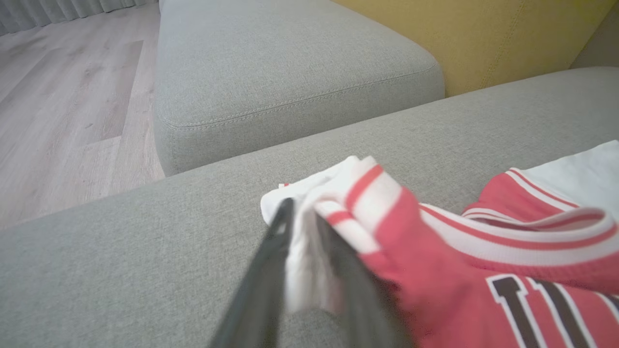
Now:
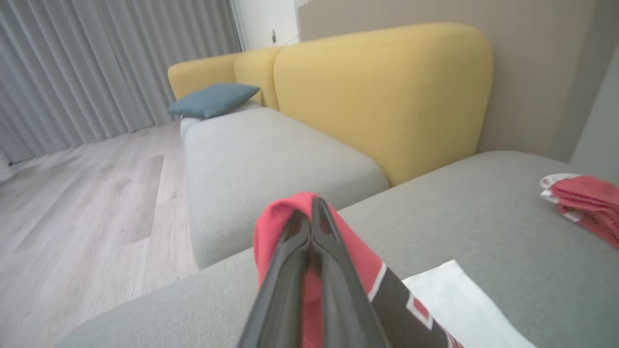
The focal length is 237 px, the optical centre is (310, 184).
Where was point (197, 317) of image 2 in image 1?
[115, 275]
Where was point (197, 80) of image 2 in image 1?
out of view
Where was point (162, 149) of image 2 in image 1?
[142, 34]
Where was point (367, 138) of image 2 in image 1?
[427, 20]
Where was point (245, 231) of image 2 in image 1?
[232, 130]
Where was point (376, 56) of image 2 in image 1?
out of view
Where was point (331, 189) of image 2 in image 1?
[370, 85]
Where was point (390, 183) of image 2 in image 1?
[445, 95]
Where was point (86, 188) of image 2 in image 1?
[51, 73]
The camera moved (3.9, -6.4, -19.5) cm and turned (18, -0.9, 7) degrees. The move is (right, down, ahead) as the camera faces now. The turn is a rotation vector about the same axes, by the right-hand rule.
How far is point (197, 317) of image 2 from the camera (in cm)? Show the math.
Match in image 1: (115, 275)
Lens distortion: too large to triangulate
Depth by eye: about 32.2 cm
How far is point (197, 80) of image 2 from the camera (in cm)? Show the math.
Match in image 1: out of view, so can't triangulate
Depth by eye: about 240.0 cm
